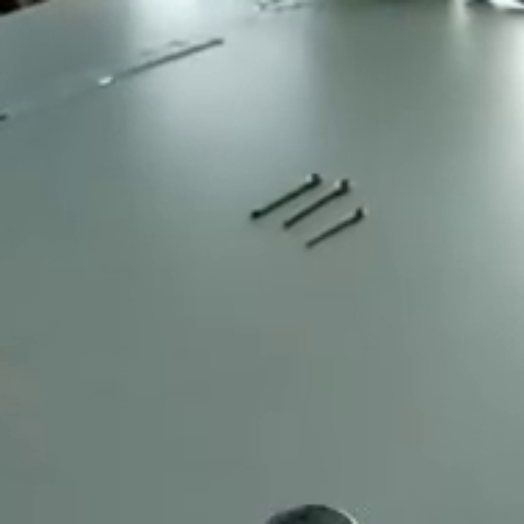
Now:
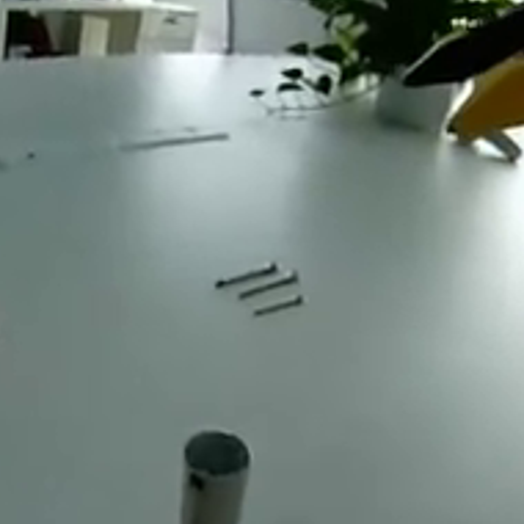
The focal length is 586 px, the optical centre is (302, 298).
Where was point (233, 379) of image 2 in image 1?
[296, 341]
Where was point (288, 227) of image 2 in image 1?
[315, 125]
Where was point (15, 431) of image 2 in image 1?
[31, 487]
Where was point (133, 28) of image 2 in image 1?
out of view
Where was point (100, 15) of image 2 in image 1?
out of view
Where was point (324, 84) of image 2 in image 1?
out of view
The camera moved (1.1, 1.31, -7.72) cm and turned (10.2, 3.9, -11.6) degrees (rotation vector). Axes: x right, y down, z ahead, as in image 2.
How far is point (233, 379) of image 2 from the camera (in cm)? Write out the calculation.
Same point in image 1: (296, 341)
Lens distortion: small
Without the rotation = (296, 341) rotated by (-10.2, -3.9, 11.6) degrees = (236, 442)
Shift in y = 442 − 379 = 63 px
Pixels from centre = 442 − 298 = 144 px
Depth = (focal length × move down − pixels from centre × move ahead) ÷ shift = (586 × 1.31 − 144 × (-7.72)) ÷ 63 = (767.66 − (-1111.68)) ÷ 63 = 1879.34 ÷ 63 = 29.8 cm
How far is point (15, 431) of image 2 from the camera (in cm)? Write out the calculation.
Same point in image 1: (31, 487)
Lens distortion: too large to triangulate
Estimated depth ≈ 23.4 cm
